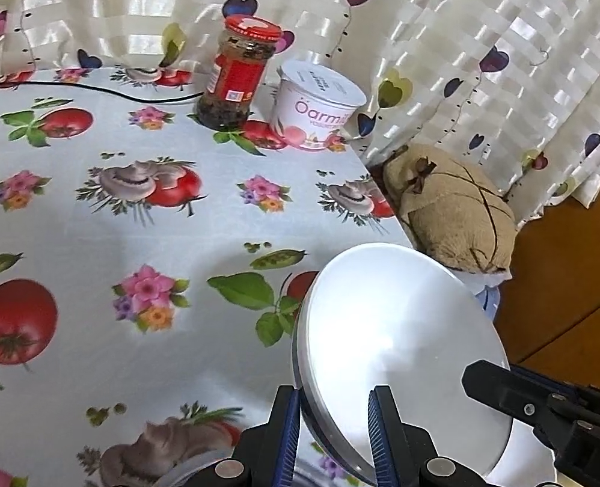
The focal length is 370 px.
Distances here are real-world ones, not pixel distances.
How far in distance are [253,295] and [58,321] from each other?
150 mm

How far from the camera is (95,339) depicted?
21.3 cm

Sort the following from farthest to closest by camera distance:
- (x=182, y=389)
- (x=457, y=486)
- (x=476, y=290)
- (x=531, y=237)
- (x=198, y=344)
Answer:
(x=531, y=237) → (x=476, y=290) → (x=198, y=344) → (x=182, y=389) → (x=457, y=486)

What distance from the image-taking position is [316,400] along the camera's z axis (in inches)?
4.43

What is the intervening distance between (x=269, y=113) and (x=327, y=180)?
14.9 centimetres

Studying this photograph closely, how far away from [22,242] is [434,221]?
582 mm

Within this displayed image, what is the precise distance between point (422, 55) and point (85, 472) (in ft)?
2.217

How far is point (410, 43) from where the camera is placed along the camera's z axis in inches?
21.28

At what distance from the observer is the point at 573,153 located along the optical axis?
0.649m

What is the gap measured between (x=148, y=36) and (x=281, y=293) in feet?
1.352

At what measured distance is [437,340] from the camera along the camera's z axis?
0.177 meters

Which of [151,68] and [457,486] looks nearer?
[457,486]

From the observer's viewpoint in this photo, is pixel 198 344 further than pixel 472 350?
Yes

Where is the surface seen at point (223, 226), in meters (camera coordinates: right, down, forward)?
(-0.068, -0.016, 0.324)

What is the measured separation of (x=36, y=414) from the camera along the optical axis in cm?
16.4

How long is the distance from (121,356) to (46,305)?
0.230ft

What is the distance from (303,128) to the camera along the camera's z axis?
44.1 cm

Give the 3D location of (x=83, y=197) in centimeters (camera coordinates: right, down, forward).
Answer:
(-19.0, -4.7, 28.7)

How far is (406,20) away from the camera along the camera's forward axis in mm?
419

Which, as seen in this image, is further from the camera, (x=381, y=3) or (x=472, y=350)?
(x=381, y=3)

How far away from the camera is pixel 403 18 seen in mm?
418

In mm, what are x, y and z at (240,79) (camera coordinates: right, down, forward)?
(-68, -184, 381)

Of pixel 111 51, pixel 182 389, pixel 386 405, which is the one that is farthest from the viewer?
pixel 111 51
